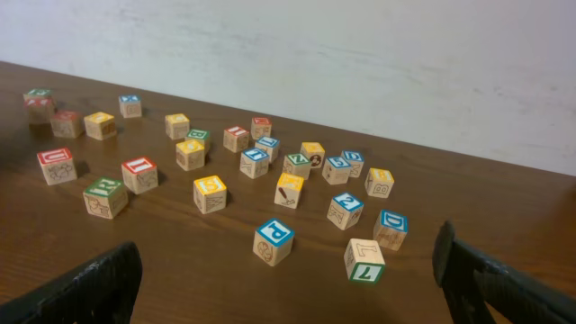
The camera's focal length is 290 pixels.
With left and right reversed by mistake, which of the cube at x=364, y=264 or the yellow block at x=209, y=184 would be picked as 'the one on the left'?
the cube
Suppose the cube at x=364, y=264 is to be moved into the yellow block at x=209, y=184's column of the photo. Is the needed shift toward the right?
no
